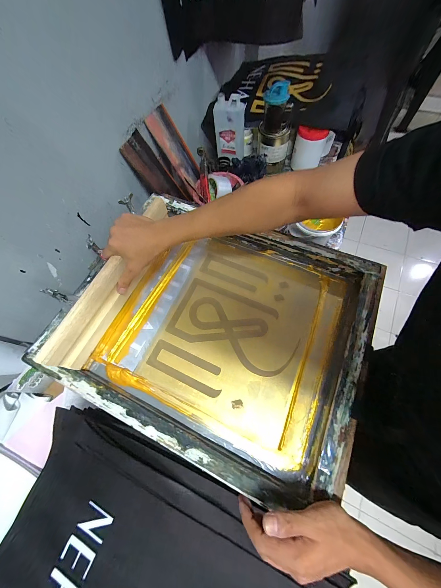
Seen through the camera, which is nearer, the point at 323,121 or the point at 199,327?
the point at 199,327

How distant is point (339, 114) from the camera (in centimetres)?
81.4

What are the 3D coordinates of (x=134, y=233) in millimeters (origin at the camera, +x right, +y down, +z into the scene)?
(-146, -103, 369)

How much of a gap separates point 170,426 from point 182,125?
0.935m

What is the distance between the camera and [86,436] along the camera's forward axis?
413 mm

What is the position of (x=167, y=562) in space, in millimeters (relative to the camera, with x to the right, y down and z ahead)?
(-88, 447, 363)

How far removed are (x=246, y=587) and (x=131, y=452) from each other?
0.892ft

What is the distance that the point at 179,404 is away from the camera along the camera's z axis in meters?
0.391

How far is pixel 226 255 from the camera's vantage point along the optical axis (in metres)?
0.515

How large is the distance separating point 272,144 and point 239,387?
76.2cm

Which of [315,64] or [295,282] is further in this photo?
[315,64]

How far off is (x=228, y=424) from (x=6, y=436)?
1.758ft

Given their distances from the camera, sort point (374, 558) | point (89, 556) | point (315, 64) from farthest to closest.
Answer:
point (315, 64), point (89, 556), point (374, 558)

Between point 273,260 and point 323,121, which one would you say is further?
point 323,121

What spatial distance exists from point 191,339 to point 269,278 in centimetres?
21.4

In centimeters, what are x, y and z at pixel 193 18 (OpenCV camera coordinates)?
(-7.9, -79.6, 63.1)

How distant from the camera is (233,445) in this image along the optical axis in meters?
0.363

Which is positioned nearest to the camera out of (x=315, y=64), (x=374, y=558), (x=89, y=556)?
(x=374, y=558)

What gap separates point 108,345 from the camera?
0.442 m

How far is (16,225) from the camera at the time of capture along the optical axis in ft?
1.462

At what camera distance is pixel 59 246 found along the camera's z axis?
522mm

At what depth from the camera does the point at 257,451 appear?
1.177ft

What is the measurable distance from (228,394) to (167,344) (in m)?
0.151
